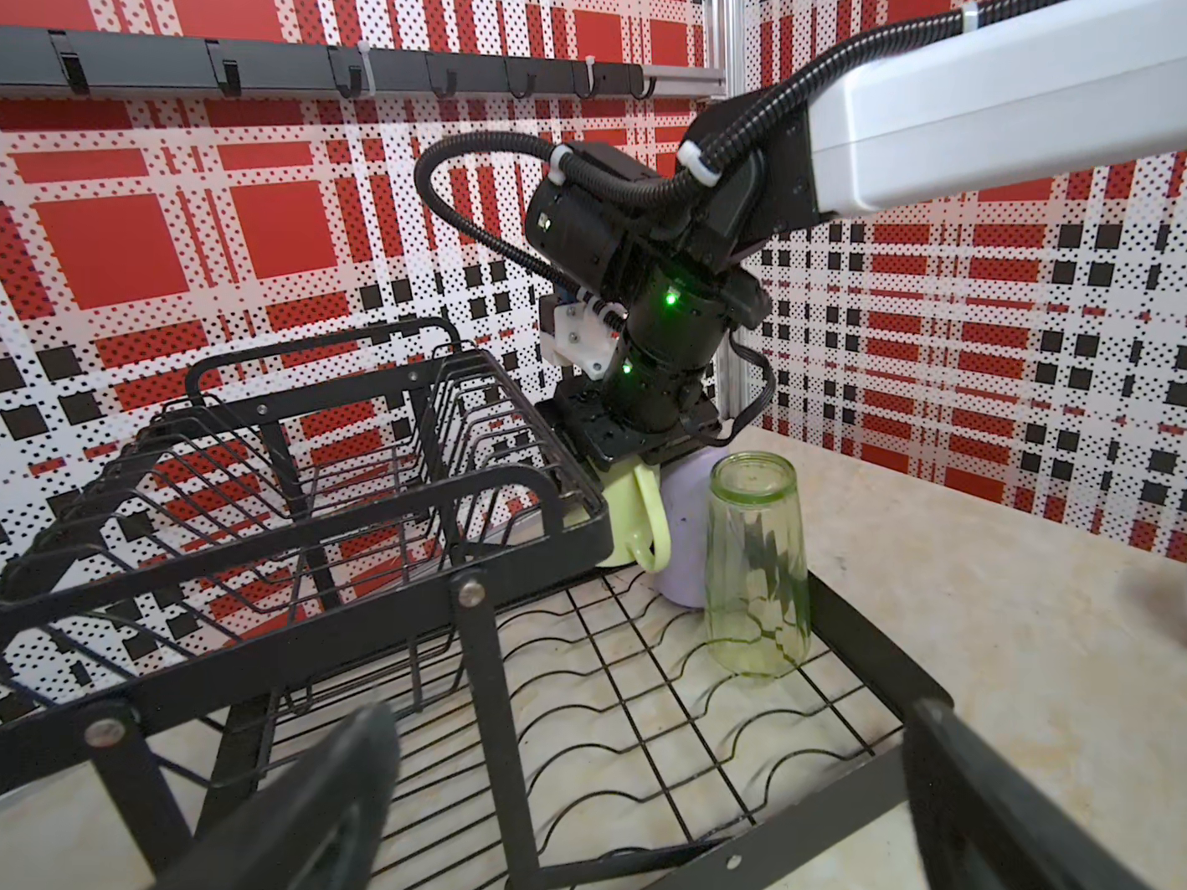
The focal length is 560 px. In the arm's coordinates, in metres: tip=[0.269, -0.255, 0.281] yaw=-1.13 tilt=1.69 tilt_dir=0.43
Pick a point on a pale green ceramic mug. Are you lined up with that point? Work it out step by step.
Pale green ceramic mug: pixel (636, 510)
Going straight down, the gripper lands: below the image
Error right in the image ~ -0.016 m
Error up in the image ~ 0.280 m
Image right, in the arm's axes = (cos(yaw), sin(yaw)) = (cos(-1.13), sin(-1.13)) = (0.427, -0.904)
Image up, in the arm's axes = (-sin(yaw), cos(yaw)) = (0.904, 0.427)
Move = error right * image right + error up * image up = -0.016 * (0.427, -0.904) + 0.280 * (0.904, 0.427) = (0.246, 0.134) m
Goal = tip + move = (0.269, -0.255) + (0.246, 0.134) = (0.515, -0.121) m
Length of the move = sqrt(0.246**2 + 0.134**2) = 0.280 m
Lined up (within 0.02 m)? 0.280 >= 0.02, so no
